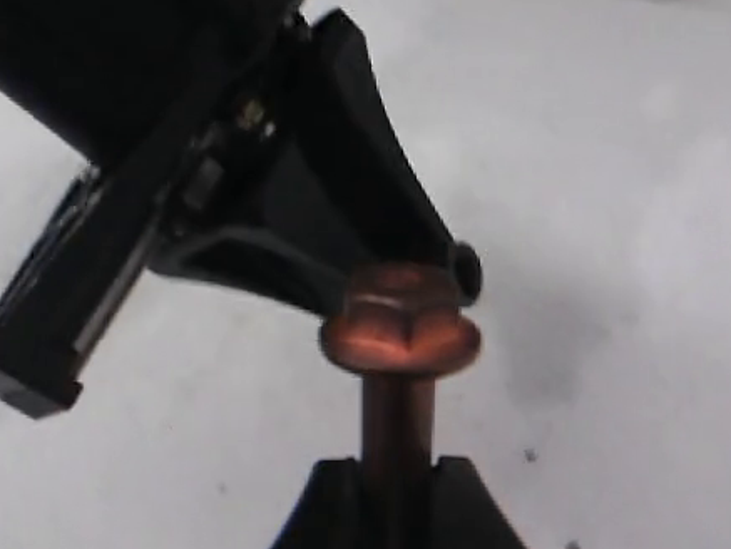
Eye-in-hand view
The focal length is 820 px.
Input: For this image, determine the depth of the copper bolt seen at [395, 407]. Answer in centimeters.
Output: The camera sees the copper bolt seen at [395, 407] at a depth of 9.8 centimeters.
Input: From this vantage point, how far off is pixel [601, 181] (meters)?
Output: Pixel [601, 181] lies at roughly 0.299 meters from the camera.
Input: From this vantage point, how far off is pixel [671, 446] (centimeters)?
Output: Looking through the camera, pixel [671, 446] is about 26.0 centimeters away.
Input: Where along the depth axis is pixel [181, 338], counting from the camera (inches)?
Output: Relative to the camera, pixel [181, 338] sits at a depth of 13.1 inches.
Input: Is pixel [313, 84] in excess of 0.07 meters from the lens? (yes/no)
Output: yes
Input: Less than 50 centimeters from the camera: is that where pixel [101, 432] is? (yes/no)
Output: yes
